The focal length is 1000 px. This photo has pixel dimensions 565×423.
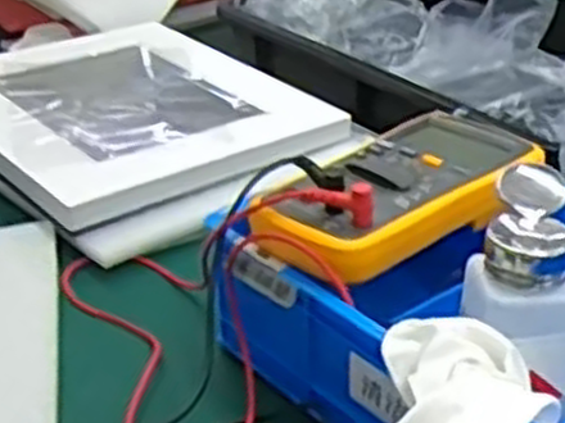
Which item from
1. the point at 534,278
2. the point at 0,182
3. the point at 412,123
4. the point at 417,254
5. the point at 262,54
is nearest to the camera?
the point at 534,278

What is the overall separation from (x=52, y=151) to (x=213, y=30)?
1.124 ft

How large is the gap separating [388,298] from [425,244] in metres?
0.038

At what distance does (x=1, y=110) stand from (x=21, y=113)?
0.015 m

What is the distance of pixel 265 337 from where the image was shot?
0.557m

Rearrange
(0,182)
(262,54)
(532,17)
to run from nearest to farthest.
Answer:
(0,182) → (532,17) → (262,54)

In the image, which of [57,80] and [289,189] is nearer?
[289,189]

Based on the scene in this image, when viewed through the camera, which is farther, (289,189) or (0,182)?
(0,182)

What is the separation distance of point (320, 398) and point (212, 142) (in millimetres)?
288

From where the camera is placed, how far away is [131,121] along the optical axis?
2.657 feet

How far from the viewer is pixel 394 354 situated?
44.6 cm

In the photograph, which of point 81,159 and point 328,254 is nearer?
point 328,254

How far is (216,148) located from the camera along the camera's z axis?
2.505 feet

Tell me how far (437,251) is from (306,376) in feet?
0.320

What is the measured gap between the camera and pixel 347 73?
842 millimetres

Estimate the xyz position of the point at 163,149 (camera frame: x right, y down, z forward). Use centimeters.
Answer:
(-9.0, -4.7, 77.0)

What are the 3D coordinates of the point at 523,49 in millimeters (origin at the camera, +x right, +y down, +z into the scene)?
(211, -143, 867)

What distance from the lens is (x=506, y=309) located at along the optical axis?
1.506 ft

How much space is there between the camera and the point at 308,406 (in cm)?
54.6

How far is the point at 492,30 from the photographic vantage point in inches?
33.50

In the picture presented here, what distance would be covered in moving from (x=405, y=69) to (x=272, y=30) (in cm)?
15.2

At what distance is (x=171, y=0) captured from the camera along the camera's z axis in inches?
40.39

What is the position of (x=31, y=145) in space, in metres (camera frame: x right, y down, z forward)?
(-0.187, -0.050, 0.762)
